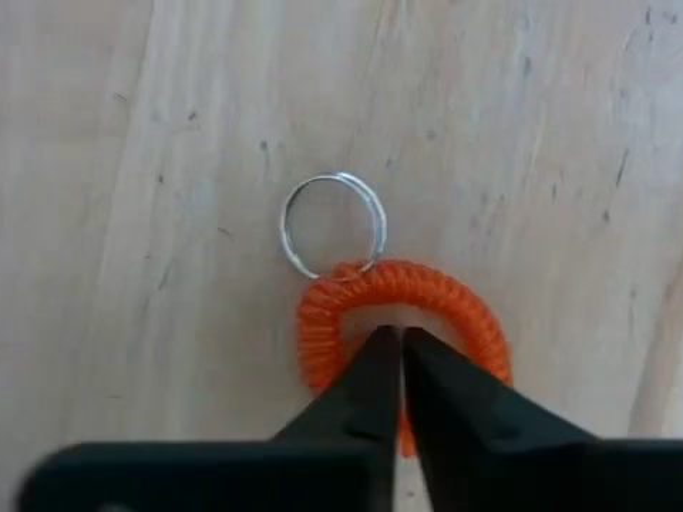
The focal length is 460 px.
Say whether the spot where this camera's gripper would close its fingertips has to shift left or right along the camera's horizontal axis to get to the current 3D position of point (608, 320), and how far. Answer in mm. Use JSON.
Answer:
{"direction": "right", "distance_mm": 55}

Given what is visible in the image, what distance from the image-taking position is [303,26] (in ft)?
0.320

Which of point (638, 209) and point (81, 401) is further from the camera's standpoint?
point (638, 209)

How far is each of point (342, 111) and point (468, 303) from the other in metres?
0.051

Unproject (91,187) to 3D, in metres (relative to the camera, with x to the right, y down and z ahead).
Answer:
(-0.049, -0.014, 0.093)

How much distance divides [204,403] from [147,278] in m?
0.029

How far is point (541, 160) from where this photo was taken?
109mm

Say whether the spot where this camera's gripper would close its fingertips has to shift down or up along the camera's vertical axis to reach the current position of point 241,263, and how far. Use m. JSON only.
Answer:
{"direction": "up", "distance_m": 0.019}

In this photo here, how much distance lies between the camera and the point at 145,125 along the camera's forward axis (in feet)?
0.307

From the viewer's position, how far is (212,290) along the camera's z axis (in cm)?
9.8

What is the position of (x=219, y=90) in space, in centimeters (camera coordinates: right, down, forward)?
(-2.5, -3.4, 9.6)

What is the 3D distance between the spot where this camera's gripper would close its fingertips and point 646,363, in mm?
68

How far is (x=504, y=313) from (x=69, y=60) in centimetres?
10.7

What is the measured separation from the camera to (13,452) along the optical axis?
0.092m

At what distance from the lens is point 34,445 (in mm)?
93

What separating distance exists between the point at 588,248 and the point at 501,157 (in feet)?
0.107

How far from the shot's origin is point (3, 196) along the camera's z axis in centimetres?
9.0

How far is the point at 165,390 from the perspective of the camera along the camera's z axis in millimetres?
97

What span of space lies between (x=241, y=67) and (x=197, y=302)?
5.0cm

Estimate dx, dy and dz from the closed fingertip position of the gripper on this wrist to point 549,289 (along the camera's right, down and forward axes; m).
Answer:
(0.038, -0.012, 0.003)

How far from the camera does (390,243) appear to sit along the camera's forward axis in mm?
104

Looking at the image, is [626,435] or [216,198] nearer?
[216,198]

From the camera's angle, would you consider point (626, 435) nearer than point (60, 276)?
No

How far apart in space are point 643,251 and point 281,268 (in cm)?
9.3

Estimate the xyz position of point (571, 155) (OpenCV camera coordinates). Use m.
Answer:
(0.056, -0.025, 0.111)
